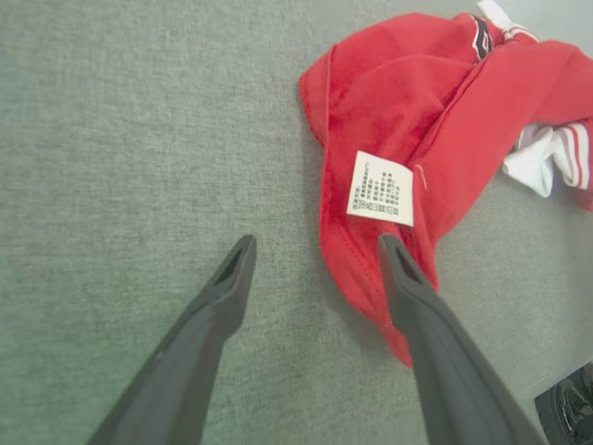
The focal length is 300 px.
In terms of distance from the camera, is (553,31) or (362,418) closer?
(362,418)

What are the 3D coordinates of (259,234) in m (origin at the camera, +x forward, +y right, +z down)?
(0.124, -0.015, 0.005)

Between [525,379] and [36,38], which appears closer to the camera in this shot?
[36,38]

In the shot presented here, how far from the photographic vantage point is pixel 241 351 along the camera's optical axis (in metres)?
0.111

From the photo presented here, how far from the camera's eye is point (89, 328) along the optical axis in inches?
3.67

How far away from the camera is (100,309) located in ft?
0.315

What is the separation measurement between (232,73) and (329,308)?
4.59 inches

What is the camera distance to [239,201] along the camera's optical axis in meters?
0.125

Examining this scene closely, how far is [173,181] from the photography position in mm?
116

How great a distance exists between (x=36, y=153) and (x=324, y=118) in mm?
110

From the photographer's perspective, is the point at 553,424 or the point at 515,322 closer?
the point at 515,322

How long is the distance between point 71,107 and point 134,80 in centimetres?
2.6

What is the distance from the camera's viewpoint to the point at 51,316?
9.0 centimetres

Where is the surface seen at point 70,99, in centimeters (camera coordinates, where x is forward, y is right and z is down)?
(11.0, -8.0, -4.4)

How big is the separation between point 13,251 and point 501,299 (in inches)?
9.31

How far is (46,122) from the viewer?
4.11 inches

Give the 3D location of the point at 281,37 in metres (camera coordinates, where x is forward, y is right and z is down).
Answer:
(0.166, -0.007, -0.101)

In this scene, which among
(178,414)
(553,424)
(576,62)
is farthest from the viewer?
(553,424)

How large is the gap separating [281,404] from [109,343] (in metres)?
0.064

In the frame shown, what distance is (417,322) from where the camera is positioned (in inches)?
2.85

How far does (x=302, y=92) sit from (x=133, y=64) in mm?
74

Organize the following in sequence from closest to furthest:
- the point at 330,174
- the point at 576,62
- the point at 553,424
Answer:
the point at 330,174, the point at 576,62, the point at 553,424

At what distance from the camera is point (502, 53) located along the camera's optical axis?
18.3 cm
